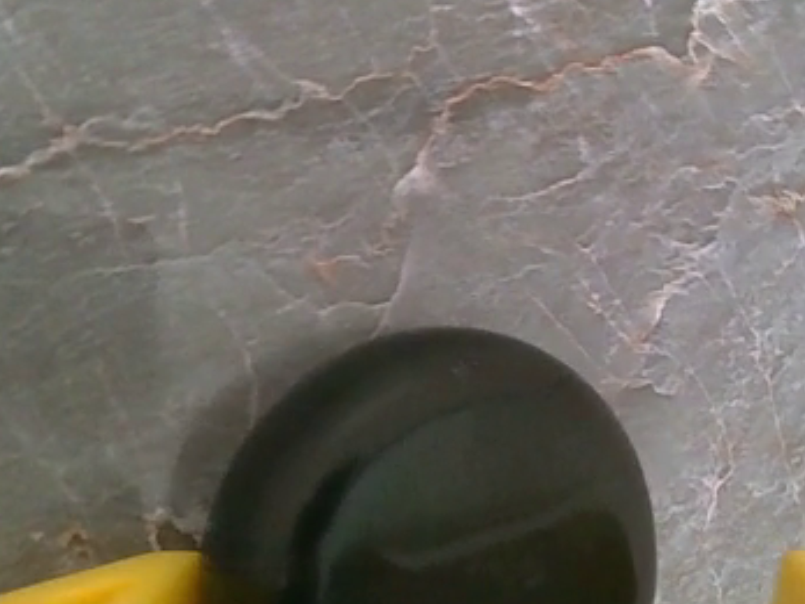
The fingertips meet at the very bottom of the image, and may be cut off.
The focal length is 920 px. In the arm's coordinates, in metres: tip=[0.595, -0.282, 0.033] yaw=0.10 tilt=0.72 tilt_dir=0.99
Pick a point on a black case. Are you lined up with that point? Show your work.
Black case: pixel (428, 567)
Where the gripper would land if lowered straight down: (485, 593)
Gap right in the picture ~ -0.009 m
Gap up in the picture ~ 0.006 m
Picture right, in the arm's axes = (cos(yaw), sin(yaw)) = (cos(0.10), sin(0.10)) = (0.995, 0.100)
Picture up, in the arm's axes = (-sin(yaw), cos(yaw)) = (-0.100, 0.995)
Move = gap right * picture right + gap up * picture up = -0.009 * (0.995, 0.100) + 0.006 * (-0.100, 0.995) = (-0.010, 0.005) m
Goal = tip + move = (0.595, -0.282) + (-0.010, 0.005) = (0.585, -0.277) m
Distance to move = sqrt((-0.010)**2 + 0.005**2) = 0.011 m
Lined up (within 0.02 m)? 0.011 < 0.02, so yes
